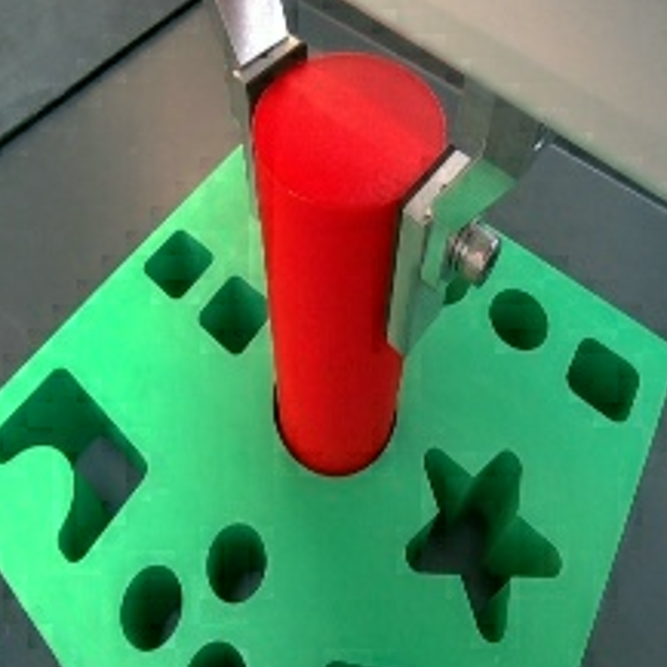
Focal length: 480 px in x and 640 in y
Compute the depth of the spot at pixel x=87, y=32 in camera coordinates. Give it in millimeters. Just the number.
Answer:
375
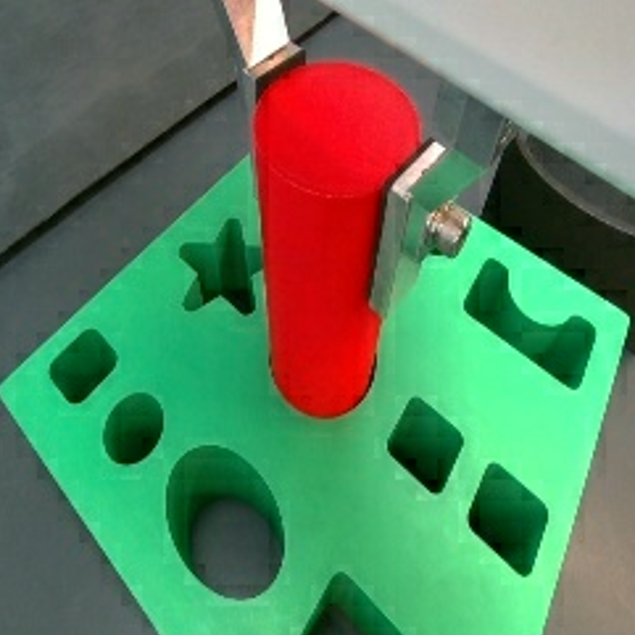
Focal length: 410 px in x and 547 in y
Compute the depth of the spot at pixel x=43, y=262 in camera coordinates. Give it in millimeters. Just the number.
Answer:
289
